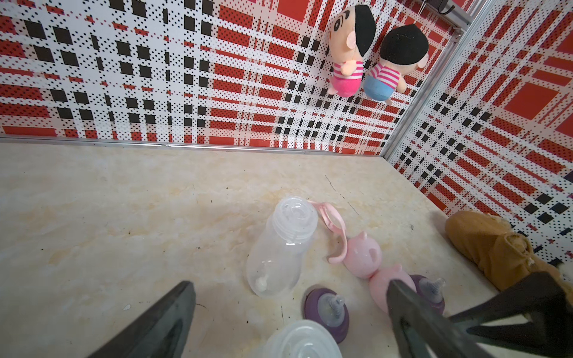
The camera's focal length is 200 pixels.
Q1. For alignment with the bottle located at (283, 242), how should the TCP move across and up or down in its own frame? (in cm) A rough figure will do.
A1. left: 1cm, then down: 7cm

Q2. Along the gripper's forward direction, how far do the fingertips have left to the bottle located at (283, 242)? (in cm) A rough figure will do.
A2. about 11cm

